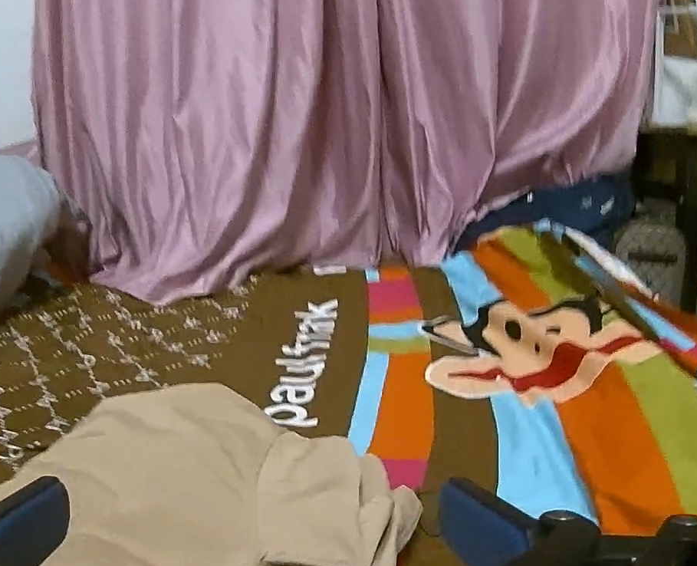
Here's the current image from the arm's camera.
From where this photo was taken, how far away is pixel x=11, y=399? 692 millimeters
Which is at a greater distance from the camera, pixel x=198, y=9 or pixel x=555, y=302? pixel x=198, y=9
What distance is pixel x=673, y=138 from the camera at? 1168 millimeters
For pixel x=593, y=338 and pixel x=457, y=138, which is farther from the camera? pixel x=457, y=138
distance from camera to pixel x=373, y=126? 1340 millimeters
Distance of pixel x=373, y=126 relative to pixel x=593, y=338? 823 millimeters
